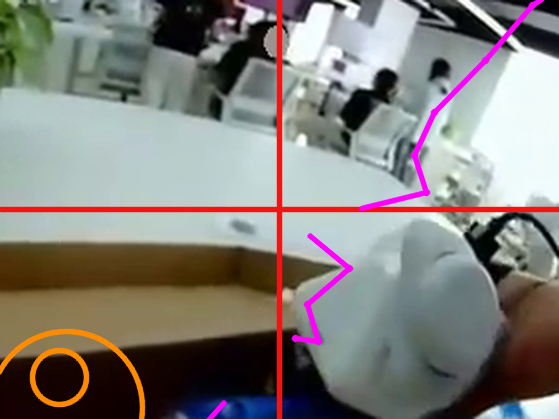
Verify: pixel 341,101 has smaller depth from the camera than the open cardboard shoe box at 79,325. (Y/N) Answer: N.
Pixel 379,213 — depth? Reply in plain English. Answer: Its depth is about 864 mm.
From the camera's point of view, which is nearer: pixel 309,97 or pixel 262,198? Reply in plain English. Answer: The nearer one is pixel 262,198.
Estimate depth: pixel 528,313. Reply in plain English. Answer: 157 mm from the camera.
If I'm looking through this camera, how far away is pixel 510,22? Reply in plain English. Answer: Close to 4956 mm.
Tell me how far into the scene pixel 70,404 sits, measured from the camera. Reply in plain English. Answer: It's roughly 180 mm from the lens.
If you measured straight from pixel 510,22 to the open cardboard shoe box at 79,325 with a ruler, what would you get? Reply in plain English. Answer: Around 6570 mm.
